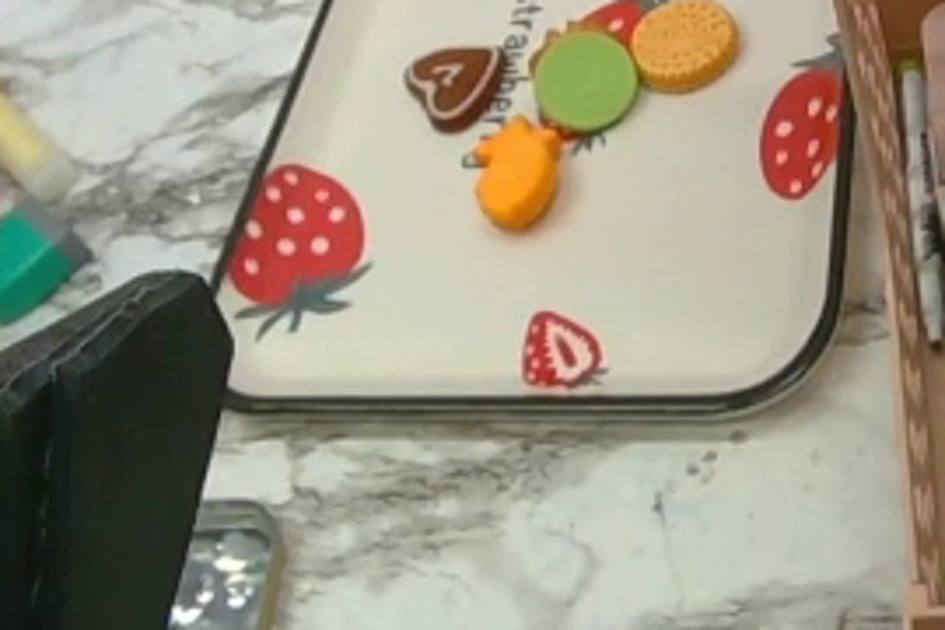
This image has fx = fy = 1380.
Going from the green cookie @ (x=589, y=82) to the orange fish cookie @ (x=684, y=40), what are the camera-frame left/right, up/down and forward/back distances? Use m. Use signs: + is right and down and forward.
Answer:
(+0.041, -0.018, +0.001)
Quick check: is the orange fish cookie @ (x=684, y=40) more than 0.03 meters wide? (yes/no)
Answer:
yes
